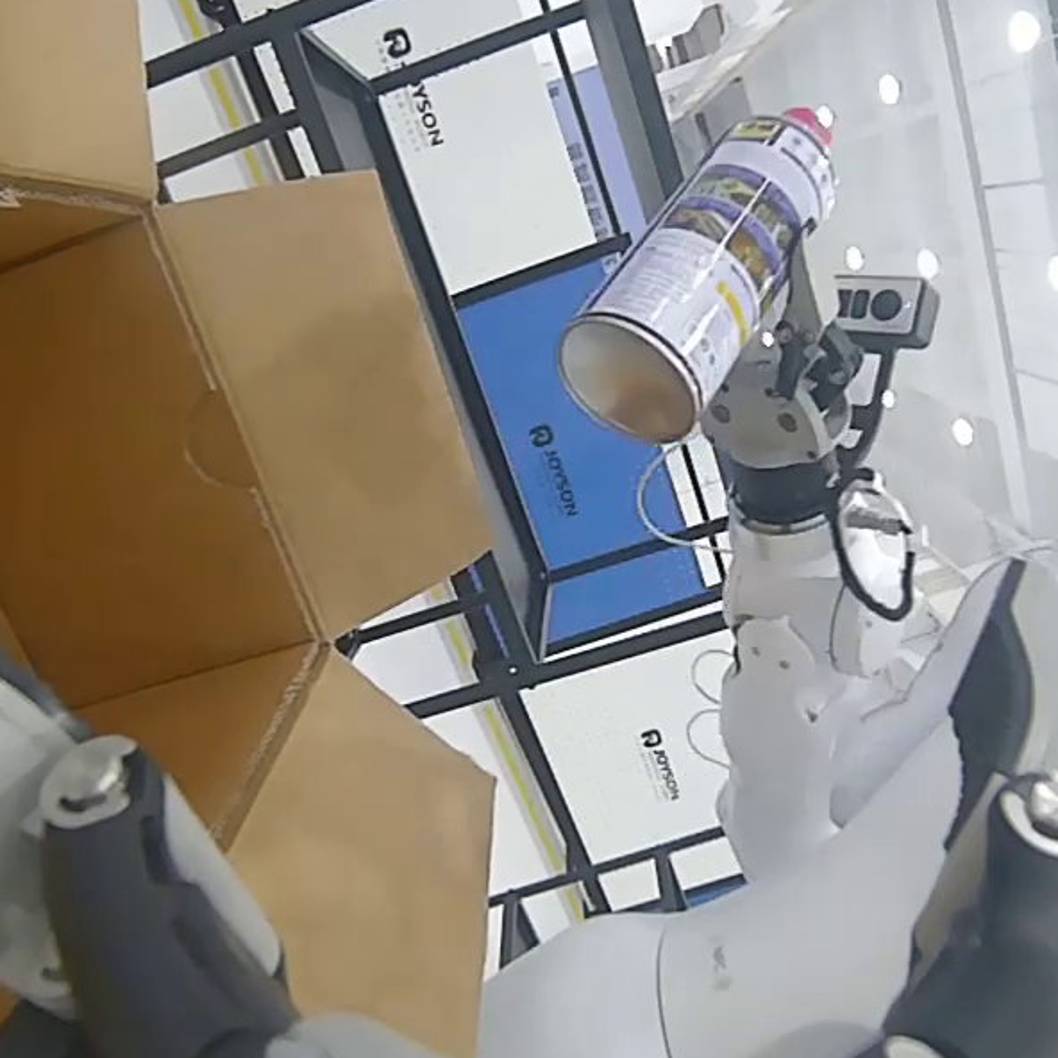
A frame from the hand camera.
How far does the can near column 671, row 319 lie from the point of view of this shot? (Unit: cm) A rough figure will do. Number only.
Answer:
34
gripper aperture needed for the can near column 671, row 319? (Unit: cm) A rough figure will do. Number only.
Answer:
6
